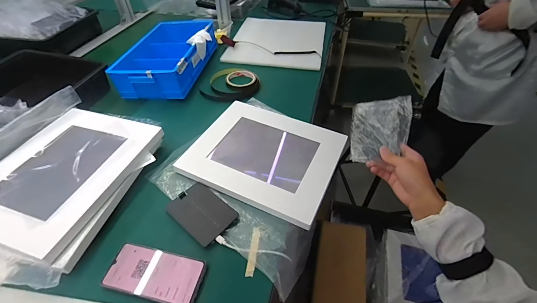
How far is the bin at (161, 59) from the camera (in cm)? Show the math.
Edges: (123, 98), (212, 21)
Actual size ≈ 36.2 cm
Size in the image = sqrt((212 - 123)^2 + (98 - 21)^2) = 118 px
Focal length ≈ 270 px
Depth = focal length * actual size / size in the image = 270 * 36.2 / 118 = 82.8 cm
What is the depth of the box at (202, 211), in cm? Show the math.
Edges: (181, 192), (222, 232)
Actual size ≈ 10.7 cm
Size in the image = sqrt((222 - 181)^2 + (232 - 192)^2) = 57 px
Depth = focal length * actual size / size in the image = 270 * 10.7 / 57 = 50.7 cm
